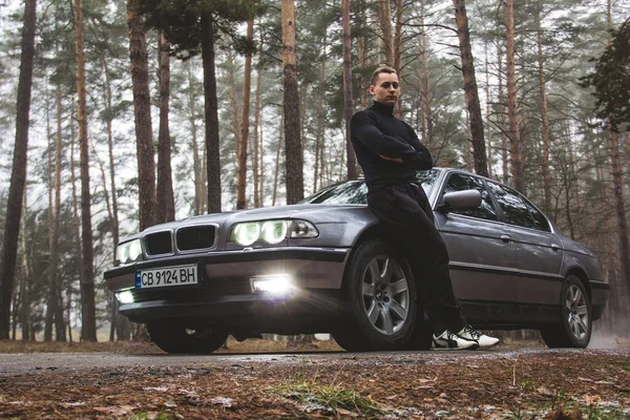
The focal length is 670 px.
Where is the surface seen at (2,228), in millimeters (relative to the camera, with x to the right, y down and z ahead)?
(-19578, 1152, 41906)

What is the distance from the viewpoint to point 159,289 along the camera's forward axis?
16.8 feet

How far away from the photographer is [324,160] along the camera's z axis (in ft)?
143

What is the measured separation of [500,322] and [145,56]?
28.2ft

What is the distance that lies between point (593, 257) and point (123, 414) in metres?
7.32

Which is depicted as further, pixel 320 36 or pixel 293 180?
pixel 320 36

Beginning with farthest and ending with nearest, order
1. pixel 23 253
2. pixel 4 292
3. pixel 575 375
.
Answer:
pixel 23 253 → pixel 4 292 → pixel 575 375

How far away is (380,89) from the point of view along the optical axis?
5.18 m

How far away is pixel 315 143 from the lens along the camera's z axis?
42.2 metres

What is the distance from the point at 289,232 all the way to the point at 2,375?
2.23 meters

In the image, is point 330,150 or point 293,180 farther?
point 330,150

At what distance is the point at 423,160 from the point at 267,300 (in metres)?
1.59

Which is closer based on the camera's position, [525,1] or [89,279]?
[89,279]

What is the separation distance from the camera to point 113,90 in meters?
33.9

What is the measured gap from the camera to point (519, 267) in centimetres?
649

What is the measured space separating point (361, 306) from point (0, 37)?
33429mm

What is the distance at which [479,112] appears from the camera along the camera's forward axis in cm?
1337

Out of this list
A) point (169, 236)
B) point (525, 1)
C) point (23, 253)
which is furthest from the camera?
point (23, 253)

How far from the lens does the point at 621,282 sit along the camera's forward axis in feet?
147

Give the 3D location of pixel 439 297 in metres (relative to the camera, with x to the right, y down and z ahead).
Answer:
(0.93, 0.66, 5.00)

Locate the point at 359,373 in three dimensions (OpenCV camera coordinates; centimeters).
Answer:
(20, 74, 304)

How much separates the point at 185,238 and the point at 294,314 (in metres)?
1.11

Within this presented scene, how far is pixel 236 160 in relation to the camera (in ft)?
136
